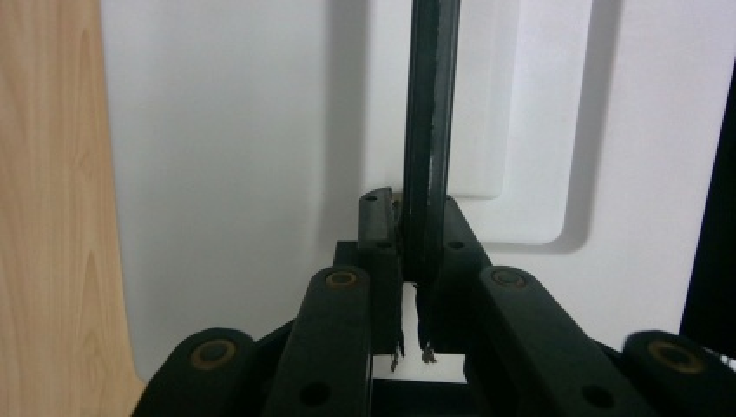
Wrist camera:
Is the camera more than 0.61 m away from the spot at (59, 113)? No.
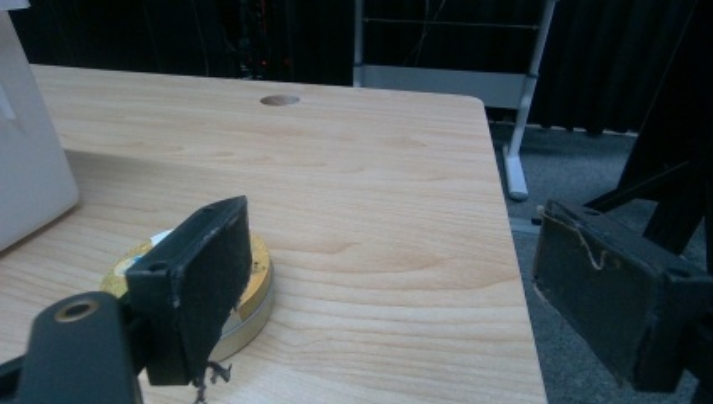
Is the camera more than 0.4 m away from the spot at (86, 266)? No.
